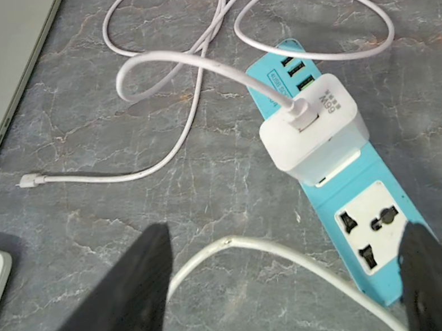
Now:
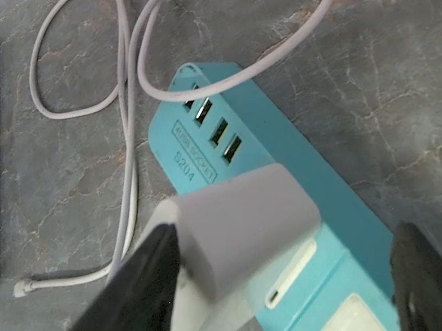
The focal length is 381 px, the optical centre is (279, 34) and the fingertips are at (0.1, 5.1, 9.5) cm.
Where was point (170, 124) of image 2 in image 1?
[267, 70]
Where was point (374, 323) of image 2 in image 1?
[387, 197]
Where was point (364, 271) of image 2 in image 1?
[389, 170]
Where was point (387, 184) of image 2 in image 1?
[394, 147]
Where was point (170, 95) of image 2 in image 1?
[276, 49]
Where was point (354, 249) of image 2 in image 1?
[383, 159]
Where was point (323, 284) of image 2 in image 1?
[359, 174]
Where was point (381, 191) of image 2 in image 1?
[389, 150]
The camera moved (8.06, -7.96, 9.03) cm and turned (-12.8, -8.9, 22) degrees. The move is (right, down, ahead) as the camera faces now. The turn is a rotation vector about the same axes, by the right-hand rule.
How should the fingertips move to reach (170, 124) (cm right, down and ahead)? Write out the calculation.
In image 1: (267, 70)
Lens distortion: small
With the camera's turn undone = (267, 70) rotated by (12.8, 8.9, -22) degrees = (323, -23)
Shift in x = 323 - 170 = 153 px
Pixels from centre = 323 - 279 = 44 px
Depth = (focal length × move right - pixels from centre × move ahead) / shift = (381 × 8.06 - 44 × 9.03) / 153 = (3070.86 - 397.32) / 153 = 2673.54 / 153 = 17.5 cm
Right of the camera ≈ -5.0 cm
Down from the camera ≈ 3.9 cm
Offset = (right, down, depth) - fingertips = (-5.0, 3.9, 17.5) - (0.1, 5.1, 9.5) = (-5.1, -1.2, 8.0) cm
Would closing now pinch that exact spot? no
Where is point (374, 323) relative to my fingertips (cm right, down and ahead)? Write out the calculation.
In image 1: (387, 197)
Lens distortion: small
With the camera's turn undone = (387, 197) rotated by (12.8, 8.9, -22) degrees = (484, 50)
Shift in y = 50 - 323 = -273 px
Pixels from centre = 50 - 34 = 16 px
Depth = (focal length × move down - pixels from centre × move ahead) / shift = (381 × (-7.96) - 16 × 9.03) / (-273) = (-3032.76 - 144.48) / (-273) = -3177.24 / (-273) = 11.6 cm
Right of the camera ≈ 2.9 cm
Down from the camera ≈ 8.3 cm
Offset = (right, down, depth) - fingertips = (2.9, 8.3, 11.6) - (0.1, 5.1, 9.5) = (2.8, 3.2, 2.1) cm
Would closing now pinch that exact spot? no
